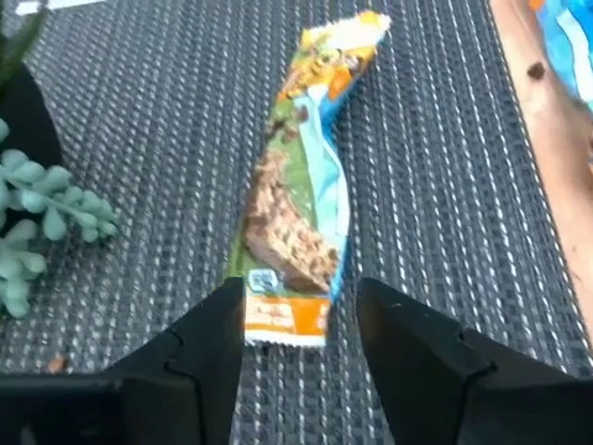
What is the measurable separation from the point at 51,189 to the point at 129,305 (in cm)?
5.0

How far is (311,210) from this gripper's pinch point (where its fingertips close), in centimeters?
3.3

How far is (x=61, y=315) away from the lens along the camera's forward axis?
0.148 meters

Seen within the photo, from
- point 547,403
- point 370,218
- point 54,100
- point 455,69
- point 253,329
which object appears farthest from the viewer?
point 54,100

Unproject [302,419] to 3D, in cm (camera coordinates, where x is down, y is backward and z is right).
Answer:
(6.1, -12.4, 0.2)

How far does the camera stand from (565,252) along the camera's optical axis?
0.137 meters

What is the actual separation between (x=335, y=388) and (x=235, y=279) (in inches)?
2.06

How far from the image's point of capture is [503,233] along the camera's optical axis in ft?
0.467

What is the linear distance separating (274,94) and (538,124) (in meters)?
0.106

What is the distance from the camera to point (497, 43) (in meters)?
0.178

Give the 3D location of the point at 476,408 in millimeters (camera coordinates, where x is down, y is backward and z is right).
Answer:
(26, -58, 25)

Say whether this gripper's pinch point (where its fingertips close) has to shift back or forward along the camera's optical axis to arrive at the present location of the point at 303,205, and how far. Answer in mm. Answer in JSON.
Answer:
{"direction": "forward", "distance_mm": 25}

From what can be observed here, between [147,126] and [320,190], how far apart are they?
98 mm

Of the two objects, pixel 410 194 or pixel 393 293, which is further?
pixel 410 194

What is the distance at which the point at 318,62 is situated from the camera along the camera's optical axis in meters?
0.163

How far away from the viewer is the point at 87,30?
0.221 metres

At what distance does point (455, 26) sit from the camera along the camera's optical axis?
185mm

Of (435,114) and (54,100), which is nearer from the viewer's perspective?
(435,114)

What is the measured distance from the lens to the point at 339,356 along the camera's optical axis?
13.1 centimetres

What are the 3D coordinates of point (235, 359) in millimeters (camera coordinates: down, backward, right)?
(30, -86, -13)

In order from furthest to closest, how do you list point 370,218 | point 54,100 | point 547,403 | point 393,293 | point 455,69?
point 54,100 → point 455,69 → point 370,218 → point 393,293 → point 547,403

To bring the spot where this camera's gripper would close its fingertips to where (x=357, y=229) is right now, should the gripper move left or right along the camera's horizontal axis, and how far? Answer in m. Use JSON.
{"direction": "right", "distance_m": 0.020}

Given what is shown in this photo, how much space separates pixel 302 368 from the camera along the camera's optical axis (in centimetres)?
13.1

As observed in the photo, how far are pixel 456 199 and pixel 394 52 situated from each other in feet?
0.253

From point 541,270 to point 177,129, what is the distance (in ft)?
0.502

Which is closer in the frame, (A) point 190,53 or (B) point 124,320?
(B) point 124,320

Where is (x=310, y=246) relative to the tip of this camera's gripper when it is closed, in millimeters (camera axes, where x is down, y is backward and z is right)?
(-11, -20, 3)
